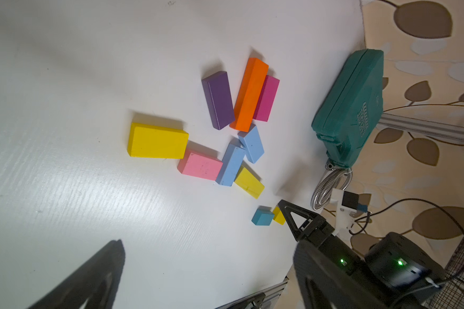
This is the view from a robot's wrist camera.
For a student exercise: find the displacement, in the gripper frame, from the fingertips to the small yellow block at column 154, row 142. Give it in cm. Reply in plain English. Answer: I can touch the small yellow block at column 154, row 142 with my fingertips by moving 5.6 centimeters left, 1.2 centimeters up and 10.3 centimeters forward.
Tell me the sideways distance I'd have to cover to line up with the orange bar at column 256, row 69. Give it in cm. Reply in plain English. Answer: The left/right gap between the gripper fingers and the orange bar at column 256, row 69 measures 6.1 centimeters right.
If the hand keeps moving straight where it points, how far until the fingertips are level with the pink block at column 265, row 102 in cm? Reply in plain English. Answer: Along the tool axis, the pink block at column 265, row 102 sits beyond the tool tip by 19.9 centimeters.
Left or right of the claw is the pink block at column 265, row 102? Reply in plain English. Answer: The side of the gripper that the pink block at column 265, row 102 is on is the right.
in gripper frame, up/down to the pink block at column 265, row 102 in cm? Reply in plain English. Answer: In the wrist camera image, the vertical offset of the pink block at column 265, row 102 from the gripper's pointing line is 2.8 centimeters up.
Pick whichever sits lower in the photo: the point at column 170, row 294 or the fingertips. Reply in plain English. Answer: The point at column 170, row 294 is lower in the photo.
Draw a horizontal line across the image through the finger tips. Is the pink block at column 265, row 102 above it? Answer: Yes.
